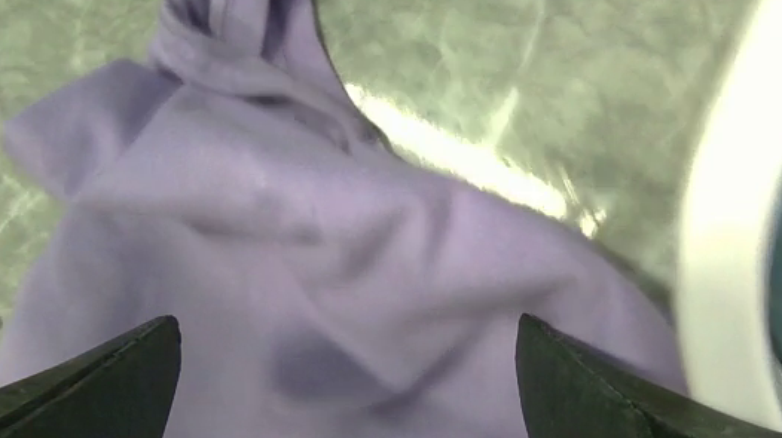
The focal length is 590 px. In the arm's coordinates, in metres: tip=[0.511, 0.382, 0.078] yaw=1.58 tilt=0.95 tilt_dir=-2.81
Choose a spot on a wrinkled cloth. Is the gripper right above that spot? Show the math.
Wrinkled cloth: at (369, 397)
Going straight down, the gripper lands at: (380, 323)
Gap right in the picture: about -0.011 m
Gap up in the picture: about -0.027 m
Picture right, in the arm's axes = (cos(yaw), sin(yaw)) = (cos(1.58), sin(1.58)) = (-0.009, 1.000)
Picture up, in the arm's axes = (-sin(yaw), cos(yaw)) = (-1.000, -0.009)
Move = gap right * picture right + gap up * picture up = -0.011 * (-0.009, 1.000) + (-0.027) * (-1.000, -0.009) = (0.027, -0.011) m
Goal = tip + move = (0.511, 0.382) + (0.027, -0.011) = (0.538, 0.371) m
Distance to move = sqrt(0.027^2 + (-0.011)^2) = 0.029 m
Lined up (within 0.02 m)? 0.029 >= 0.02, so no
